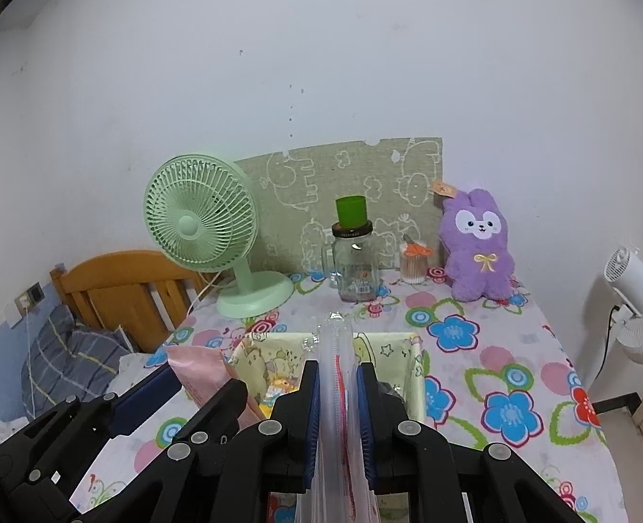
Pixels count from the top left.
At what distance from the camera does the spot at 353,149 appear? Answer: Approximately 0.566 meters.
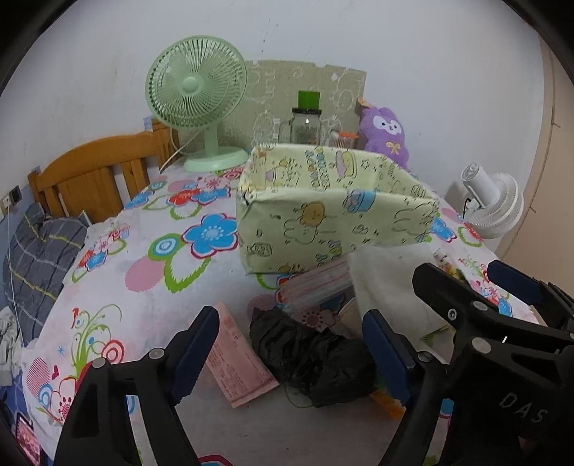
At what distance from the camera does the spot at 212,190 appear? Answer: Approximately 0.388 meters.
